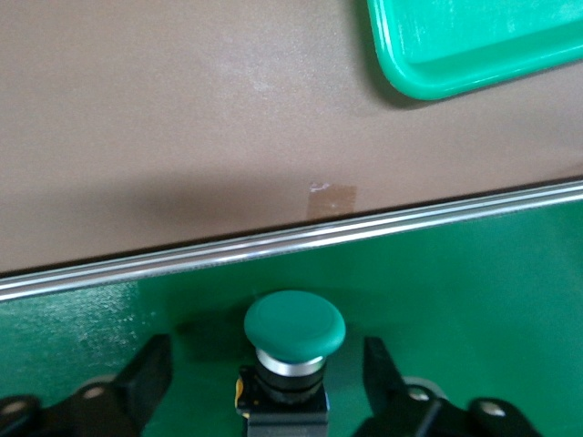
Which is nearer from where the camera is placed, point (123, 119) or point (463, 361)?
point (463, 361)

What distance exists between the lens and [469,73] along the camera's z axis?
0.624 ft

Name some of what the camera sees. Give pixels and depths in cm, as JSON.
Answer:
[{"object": "green tray", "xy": [474, 45], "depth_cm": 20.6}, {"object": "green-capped button", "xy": [293, 328], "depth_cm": 14.1}]

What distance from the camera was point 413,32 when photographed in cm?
20.0

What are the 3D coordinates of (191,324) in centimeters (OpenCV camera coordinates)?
(-4.4, 4.5, 15.2)

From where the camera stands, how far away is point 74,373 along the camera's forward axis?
0.499ft

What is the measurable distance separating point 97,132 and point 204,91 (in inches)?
2.50

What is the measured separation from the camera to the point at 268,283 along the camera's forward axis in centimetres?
15.2

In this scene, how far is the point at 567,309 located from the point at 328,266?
12.5cm

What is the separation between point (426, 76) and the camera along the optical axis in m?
0.188

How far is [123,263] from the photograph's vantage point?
0.520 ft

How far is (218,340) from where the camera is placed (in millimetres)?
156

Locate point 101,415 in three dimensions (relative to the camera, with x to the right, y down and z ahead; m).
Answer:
(-0.053, 0.054, 0.097)

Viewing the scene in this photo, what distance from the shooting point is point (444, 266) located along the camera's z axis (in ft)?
0.524

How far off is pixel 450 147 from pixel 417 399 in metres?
0.164

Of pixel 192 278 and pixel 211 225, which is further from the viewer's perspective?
pixel 211 225

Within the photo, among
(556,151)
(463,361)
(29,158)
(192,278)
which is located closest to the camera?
(192,278)

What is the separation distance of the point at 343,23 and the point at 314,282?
0.475ft
